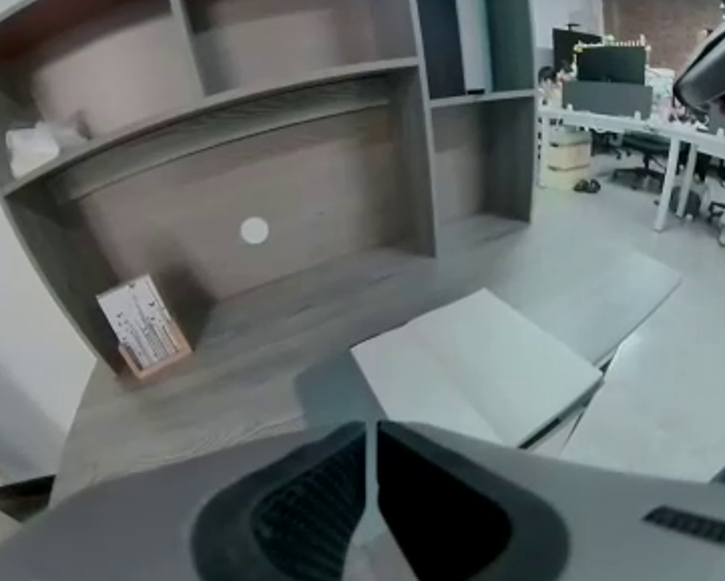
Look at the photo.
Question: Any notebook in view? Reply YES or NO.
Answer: YES

